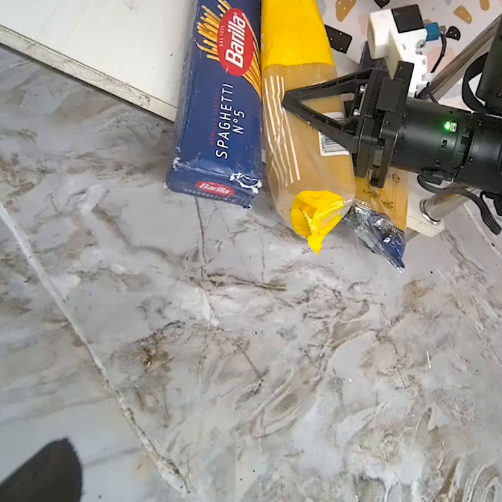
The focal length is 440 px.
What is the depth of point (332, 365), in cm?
40.8
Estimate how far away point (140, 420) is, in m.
0.308
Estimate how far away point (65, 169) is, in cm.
36.3
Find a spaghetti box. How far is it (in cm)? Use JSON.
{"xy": [214, 170], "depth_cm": 32.9}
